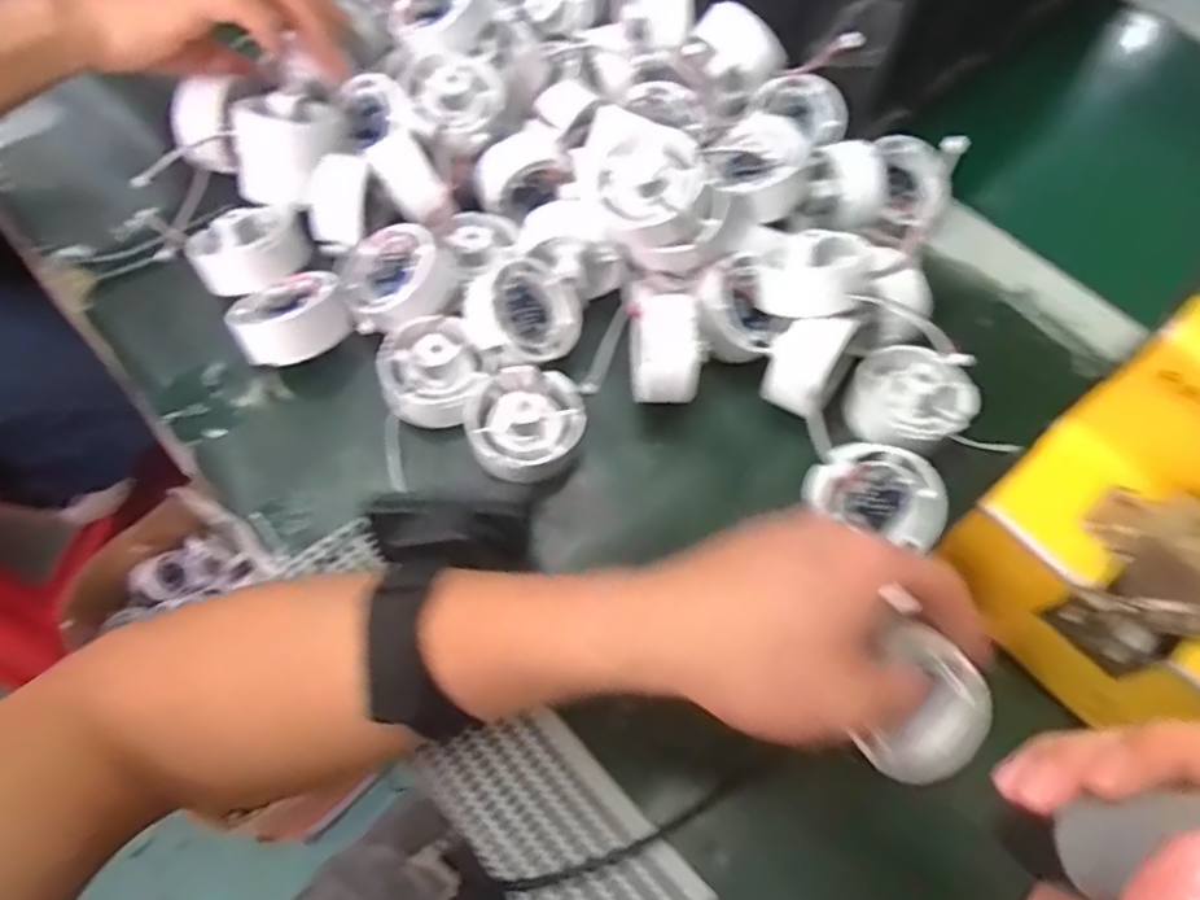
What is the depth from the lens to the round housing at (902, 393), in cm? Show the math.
Opposite edges: (842, 400), (981, 400)
True span across the line of sight ≈ 7.1 cm
Span in the image = 981 − 842 = 139 px
Focal length ≈ 770 px
Distance from the camera = focal length × true span / span in the image = 770 × 7.1 / 139 = 39.3 cm
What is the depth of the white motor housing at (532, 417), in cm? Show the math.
Opposite edges: (463, 422), (587, 422)
True span across the line of sight ≈ 6.2 cm
Span in the image = 587 − 463 = 124 px
Distance from the camera = focal length × true span / span in the image = 770 × 6.2 / 124 = 38.5 cm
